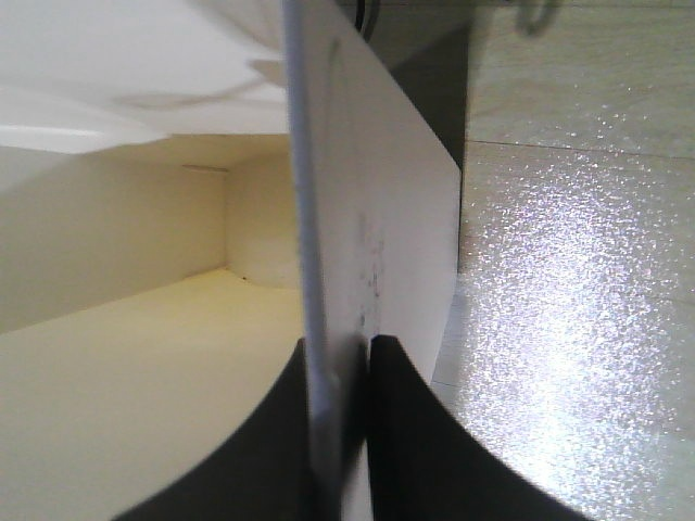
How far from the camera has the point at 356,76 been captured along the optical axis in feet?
0.37

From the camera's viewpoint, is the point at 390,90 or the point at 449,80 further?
the point at 449,80

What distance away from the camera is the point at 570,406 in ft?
1.74

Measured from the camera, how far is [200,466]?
7.0cm

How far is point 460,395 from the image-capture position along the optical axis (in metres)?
0.56

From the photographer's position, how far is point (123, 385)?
1.027 ft

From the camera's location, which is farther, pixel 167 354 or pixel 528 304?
pixel 528 304

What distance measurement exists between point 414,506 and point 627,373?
52.5 cm

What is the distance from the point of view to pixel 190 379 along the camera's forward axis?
331 mm

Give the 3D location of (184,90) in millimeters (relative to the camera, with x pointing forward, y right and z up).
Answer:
(260, -80, 74)

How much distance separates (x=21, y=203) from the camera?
36.2cm

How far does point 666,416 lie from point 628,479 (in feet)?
0.24

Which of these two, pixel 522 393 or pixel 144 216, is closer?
pixel 144 216

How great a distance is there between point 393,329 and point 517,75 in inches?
16.44

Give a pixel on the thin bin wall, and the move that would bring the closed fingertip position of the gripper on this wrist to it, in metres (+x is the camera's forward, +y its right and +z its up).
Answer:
[358, 205], offset (-0.004, 0.002, 0.038)

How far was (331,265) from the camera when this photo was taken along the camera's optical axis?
0.10 meters

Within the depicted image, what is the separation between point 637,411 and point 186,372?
41.8 cm

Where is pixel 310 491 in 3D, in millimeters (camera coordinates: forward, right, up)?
(64, -5, -30)
